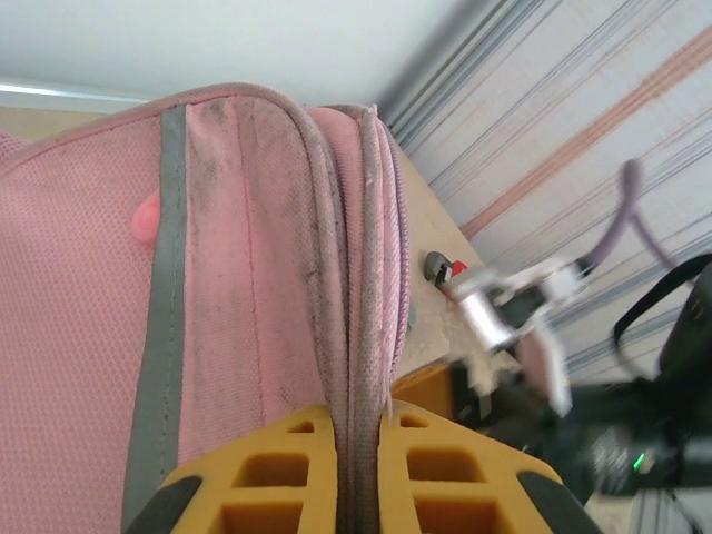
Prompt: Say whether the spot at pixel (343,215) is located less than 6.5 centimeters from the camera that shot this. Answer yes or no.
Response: No.

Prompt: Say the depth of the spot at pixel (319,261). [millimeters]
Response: It's about 96 millimeters away.

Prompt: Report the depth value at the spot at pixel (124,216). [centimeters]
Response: The spot at pixel (124,216) sits about 15.9 centimeters away.

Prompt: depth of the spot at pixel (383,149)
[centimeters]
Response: It's 10.0 centimeters away.

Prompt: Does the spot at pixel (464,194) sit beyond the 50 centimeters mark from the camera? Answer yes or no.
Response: Yes.

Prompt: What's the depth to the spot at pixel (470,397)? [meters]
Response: 0.272 meters from the camera.

